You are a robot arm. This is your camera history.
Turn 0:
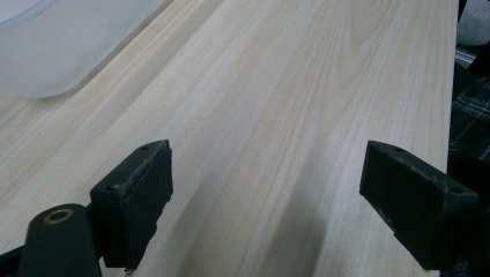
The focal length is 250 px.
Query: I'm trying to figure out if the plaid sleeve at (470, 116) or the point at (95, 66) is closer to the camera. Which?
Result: the point at (95, 66)
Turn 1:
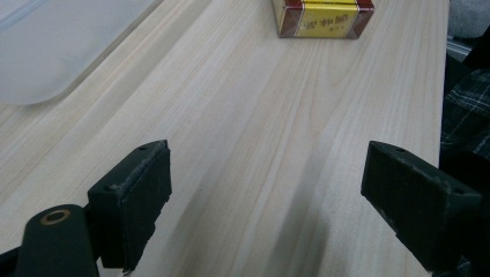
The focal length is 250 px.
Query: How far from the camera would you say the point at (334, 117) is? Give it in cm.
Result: 15.0 cm
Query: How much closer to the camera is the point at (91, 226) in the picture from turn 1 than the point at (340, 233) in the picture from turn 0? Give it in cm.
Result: 5.8 cm
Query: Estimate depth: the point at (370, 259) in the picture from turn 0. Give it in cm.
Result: 11.6 cm
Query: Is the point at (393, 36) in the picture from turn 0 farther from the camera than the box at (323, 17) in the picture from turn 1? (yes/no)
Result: yes
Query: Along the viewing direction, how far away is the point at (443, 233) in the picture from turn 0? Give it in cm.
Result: 6.4 cm
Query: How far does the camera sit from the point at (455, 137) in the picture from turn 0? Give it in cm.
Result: 22.7 cm
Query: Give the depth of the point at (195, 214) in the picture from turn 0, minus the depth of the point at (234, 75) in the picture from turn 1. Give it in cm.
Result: -4.0 cm
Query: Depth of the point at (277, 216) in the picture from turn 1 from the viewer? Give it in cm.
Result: 12.1 cm
